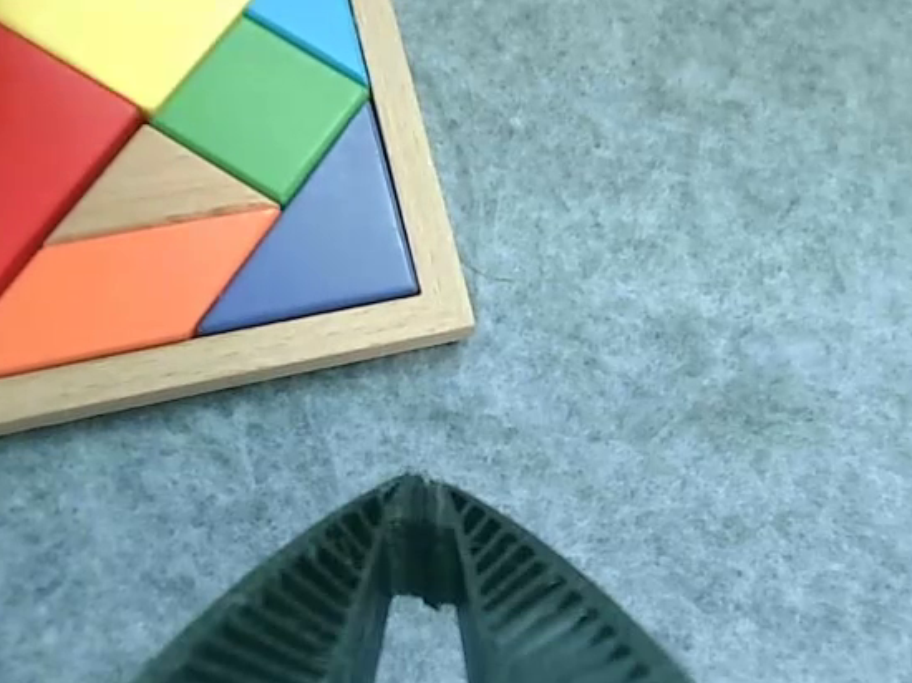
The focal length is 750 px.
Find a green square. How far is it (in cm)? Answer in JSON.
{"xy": [264, 108], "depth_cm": 17.2}
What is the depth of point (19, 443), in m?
0.157
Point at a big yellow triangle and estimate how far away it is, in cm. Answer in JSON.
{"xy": [125, 15], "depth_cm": 17.7}
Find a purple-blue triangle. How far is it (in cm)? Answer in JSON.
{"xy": [330, 232], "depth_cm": 16.8}
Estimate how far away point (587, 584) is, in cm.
10.1
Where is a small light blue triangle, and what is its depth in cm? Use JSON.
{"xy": [314, 9], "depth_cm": 18.1}
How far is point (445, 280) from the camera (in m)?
0.169
